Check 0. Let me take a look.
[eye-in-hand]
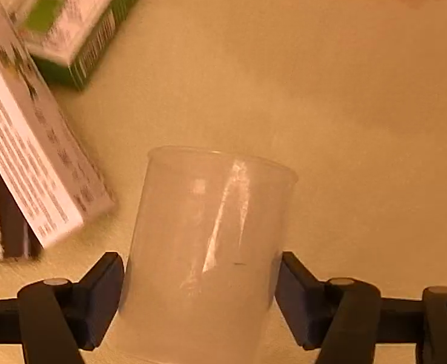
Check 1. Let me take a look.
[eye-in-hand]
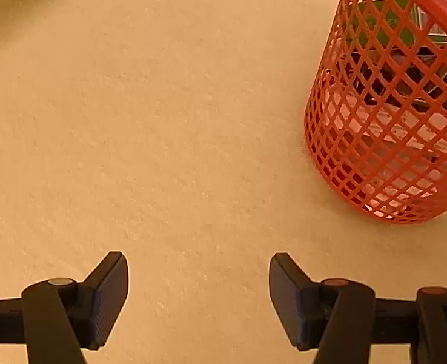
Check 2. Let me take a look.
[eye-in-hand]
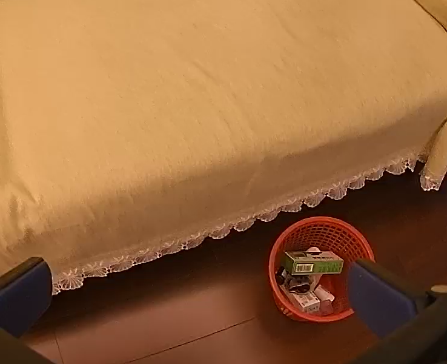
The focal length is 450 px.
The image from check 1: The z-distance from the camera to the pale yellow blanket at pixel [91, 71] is 35.2 centimeters.
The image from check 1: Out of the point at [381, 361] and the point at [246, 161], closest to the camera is the point at [381, 361].
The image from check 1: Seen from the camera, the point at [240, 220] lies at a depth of 30.6 centimeters.
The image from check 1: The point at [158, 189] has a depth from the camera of 31.2 centimeters.
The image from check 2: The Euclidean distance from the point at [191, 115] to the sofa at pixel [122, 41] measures 19.7 centimeters.
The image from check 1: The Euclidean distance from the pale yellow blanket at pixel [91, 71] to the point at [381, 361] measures 31.0 centimeters.
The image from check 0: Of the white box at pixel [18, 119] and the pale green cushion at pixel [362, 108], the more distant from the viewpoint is the pale green cushion.
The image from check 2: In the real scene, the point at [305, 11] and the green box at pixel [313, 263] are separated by 48.6 centimeters, point to point.
